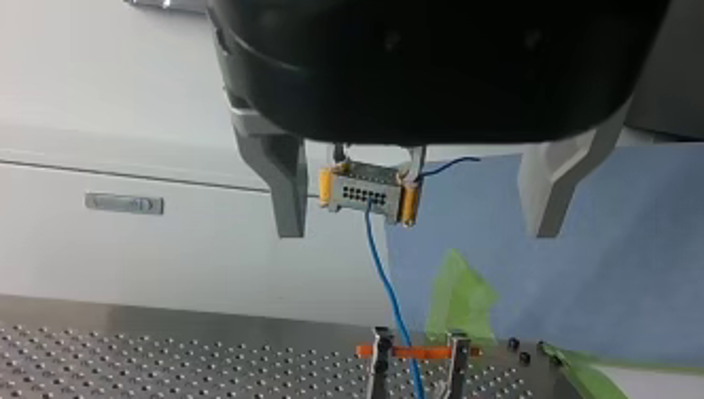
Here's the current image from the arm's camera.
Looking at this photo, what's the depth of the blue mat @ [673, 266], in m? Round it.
Approximately 0.87 m.
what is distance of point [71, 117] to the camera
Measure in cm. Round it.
Estimated at 124 cm.
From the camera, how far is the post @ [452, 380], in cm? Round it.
Roughly 20 cm.
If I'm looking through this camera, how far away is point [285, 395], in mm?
It's roughly 480 mm from the lens.
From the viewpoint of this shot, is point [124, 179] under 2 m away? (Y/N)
Y.
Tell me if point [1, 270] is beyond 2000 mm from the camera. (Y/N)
N.
